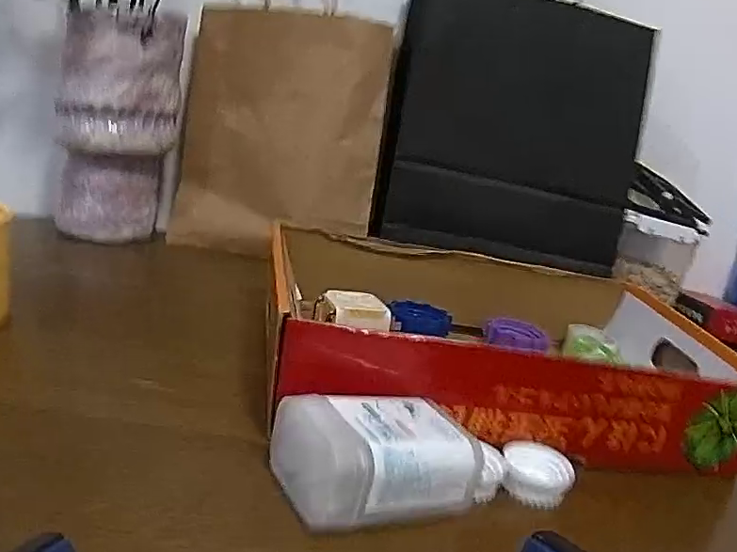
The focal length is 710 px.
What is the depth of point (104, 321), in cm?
49.9
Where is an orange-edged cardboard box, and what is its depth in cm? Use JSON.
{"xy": [692, 414], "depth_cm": 38.4}
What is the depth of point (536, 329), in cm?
56.7
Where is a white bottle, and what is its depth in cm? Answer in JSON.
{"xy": [352, 461], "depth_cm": 29.0}
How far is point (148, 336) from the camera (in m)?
0.487
